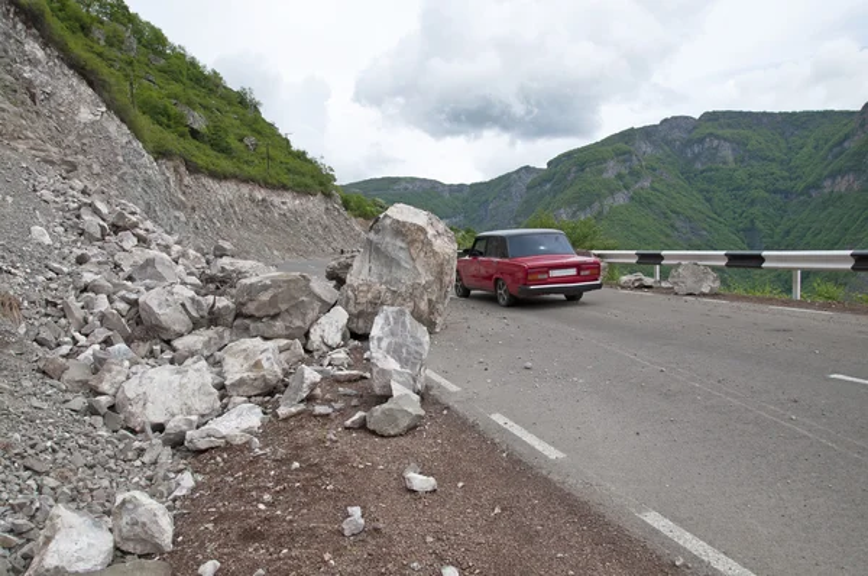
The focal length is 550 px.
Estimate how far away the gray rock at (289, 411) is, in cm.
501.6
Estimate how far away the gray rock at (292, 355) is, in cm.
663.7
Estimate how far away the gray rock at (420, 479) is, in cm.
364.8
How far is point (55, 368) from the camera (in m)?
5.023
